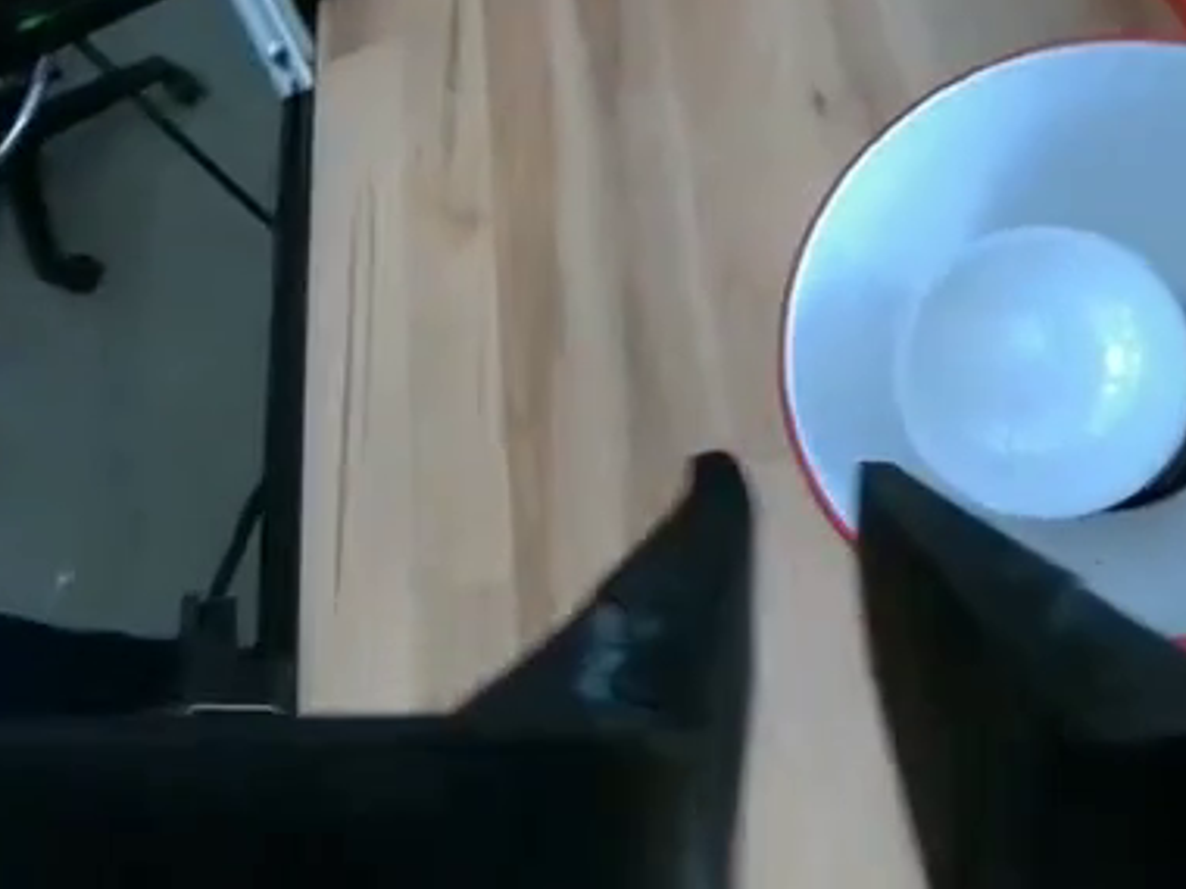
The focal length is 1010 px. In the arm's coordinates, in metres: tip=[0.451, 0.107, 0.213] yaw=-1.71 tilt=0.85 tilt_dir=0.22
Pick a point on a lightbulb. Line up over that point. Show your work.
Lightbulb: pixel (1047, 341)
Where the gripper would land: (1021, 678)
Offset right in the picture: about 0.025 m
Offset up in the picture: about 0.047 m
Picture right, in the arm's axes = (cos(yaw), sin(yaw)) = (cos(-1.71), sin(-1.71)) = (-0.139, -0.990)
Picture up, in the arm's axes = (-sin(yaw), cos(yaw)) = (0.990, -0.139)
Move = offset right * picture right + offset up * picture up = 0.025 * (-0.139, -0.990) + 0.047 * (0.990, -0.139) = (0.043, -0.031) m
Target = tip + move = (0.451, 0.107) + (0.043, -0.031) = (0.494, 0.076) m
Length of the move = sqrt(0.043^2 + (-0.031)^2) = 0.053 m
Lined up before moving (within 0.02 m)? 0.053 >= 0.02, so no
